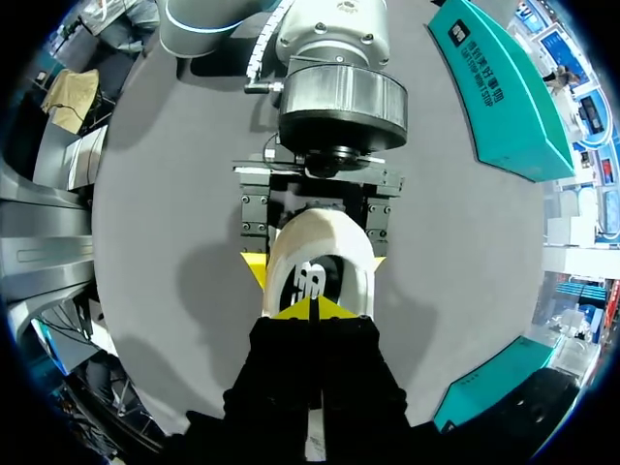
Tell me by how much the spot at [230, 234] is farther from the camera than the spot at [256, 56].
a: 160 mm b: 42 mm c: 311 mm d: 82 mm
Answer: d
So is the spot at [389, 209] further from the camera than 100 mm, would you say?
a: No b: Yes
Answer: b
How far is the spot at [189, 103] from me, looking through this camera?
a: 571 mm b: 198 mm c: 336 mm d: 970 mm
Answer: b
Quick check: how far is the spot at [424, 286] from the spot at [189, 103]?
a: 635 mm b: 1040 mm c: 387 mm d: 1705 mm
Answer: c
